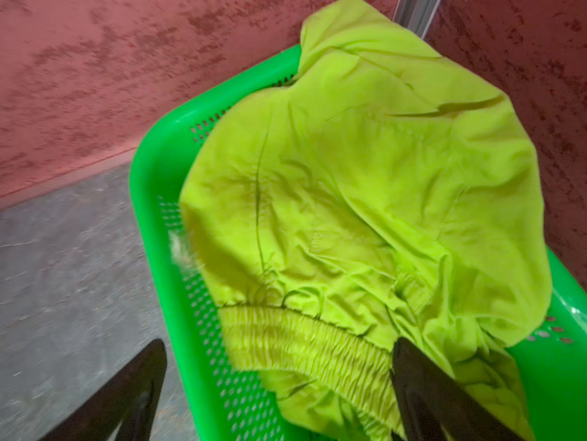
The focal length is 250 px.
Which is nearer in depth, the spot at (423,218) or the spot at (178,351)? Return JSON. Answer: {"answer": "spot at (178,351)"}
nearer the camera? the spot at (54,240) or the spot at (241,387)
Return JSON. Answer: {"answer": "spot at (241,387)"}
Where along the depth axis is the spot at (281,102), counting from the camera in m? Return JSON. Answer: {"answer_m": 0.232}
